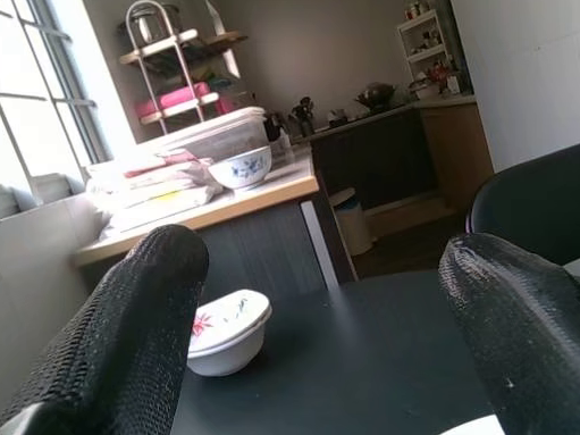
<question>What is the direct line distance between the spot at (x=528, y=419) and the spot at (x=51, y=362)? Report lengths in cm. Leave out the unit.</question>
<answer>7.1</answer>
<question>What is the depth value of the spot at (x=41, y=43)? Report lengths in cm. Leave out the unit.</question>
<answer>104.3</answer>
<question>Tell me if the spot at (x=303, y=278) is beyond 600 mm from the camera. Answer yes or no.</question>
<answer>yes</answer>
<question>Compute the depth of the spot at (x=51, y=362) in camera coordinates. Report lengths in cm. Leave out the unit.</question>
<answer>6.1</answer>
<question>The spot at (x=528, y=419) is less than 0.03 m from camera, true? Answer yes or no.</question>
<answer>no</answer>
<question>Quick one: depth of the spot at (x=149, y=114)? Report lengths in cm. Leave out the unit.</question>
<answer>121.4</answer>
